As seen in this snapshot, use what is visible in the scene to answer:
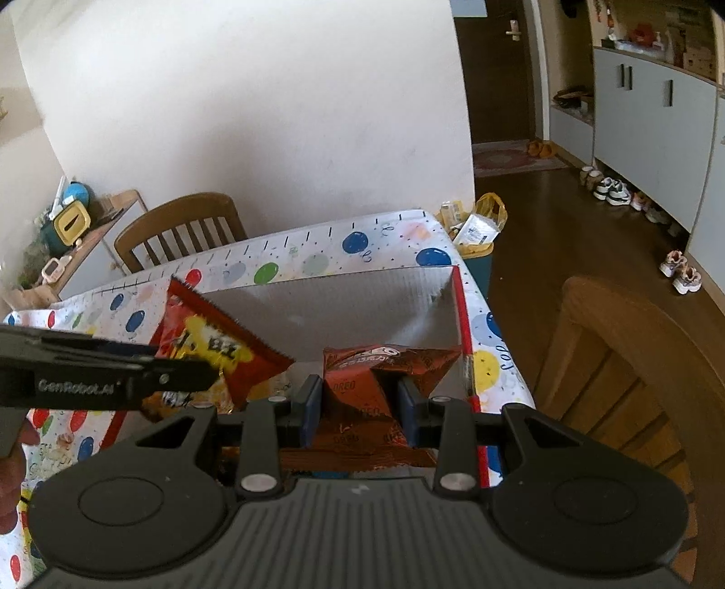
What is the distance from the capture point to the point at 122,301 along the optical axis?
55.3 cm

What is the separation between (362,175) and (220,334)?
42.09 inches

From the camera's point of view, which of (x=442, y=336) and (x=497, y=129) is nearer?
(x=442, y=336)

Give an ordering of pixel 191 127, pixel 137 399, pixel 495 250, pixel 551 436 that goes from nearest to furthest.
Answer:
pixel 551 436 < pixel 137 399 < pixel 191 127 < pixel 495 250

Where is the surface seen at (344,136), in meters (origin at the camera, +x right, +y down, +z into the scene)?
(-0.049, -0.562, 1.051)

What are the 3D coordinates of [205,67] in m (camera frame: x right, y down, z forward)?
(-0.505, -0.775, 0.834)

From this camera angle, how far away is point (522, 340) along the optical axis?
1.171 meters

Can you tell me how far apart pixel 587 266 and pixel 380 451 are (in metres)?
1.648

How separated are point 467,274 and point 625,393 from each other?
0.253 metres

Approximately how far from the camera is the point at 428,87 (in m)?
0.930

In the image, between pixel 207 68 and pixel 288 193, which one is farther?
pixel 288 193

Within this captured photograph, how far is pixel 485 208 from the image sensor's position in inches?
46.01

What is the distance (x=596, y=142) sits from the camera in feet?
5.455

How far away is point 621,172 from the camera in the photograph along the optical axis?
59.39 inches

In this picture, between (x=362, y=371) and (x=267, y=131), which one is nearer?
(x=362, y=371)

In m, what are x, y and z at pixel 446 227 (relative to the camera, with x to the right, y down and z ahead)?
(0.340, -0.291, 1.266)

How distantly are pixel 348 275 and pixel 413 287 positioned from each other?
53 millimetres

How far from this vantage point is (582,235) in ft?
4.903

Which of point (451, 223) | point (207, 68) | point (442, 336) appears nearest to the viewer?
point (442, 336)

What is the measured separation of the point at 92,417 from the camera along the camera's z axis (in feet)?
1.165

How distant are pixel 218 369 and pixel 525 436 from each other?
169 mm

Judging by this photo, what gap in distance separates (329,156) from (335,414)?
44.19 inches

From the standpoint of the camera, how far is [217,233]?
0.870 metres
